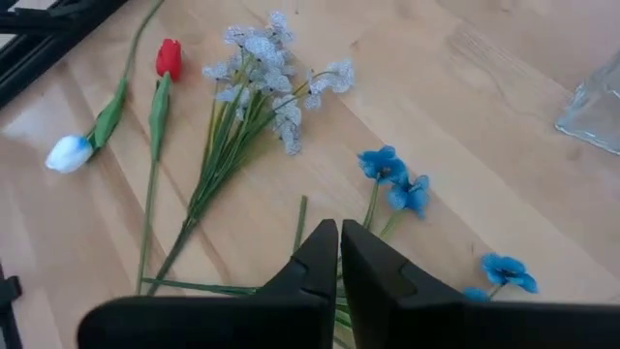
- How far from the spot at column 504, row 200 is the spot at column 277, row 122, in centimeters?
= 21.2
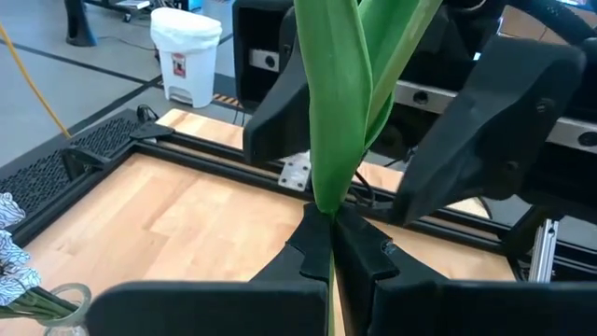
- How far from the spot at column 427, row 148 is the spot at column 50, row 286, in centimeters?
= 45.9
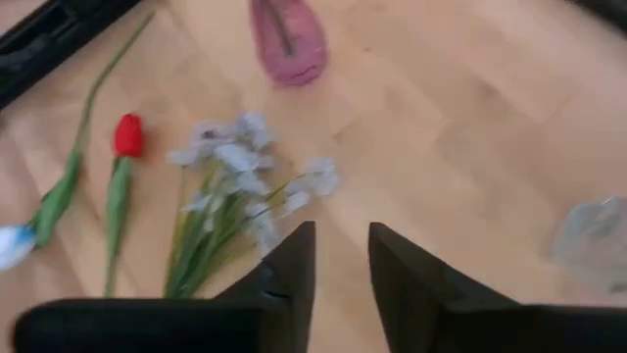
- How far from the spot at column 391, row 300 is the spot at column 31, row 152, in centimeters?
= 45.2
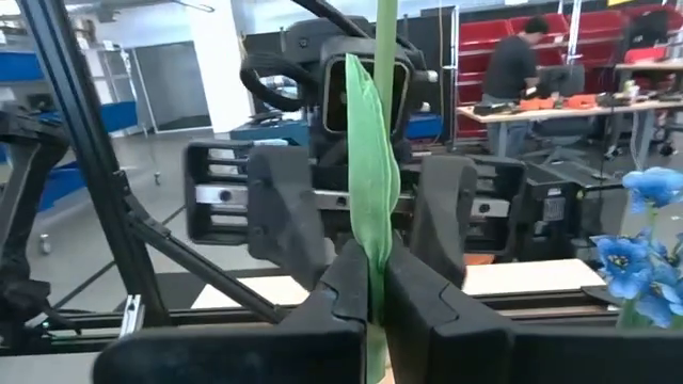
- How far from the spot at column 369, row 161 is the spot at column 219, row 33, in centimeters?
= 506.8
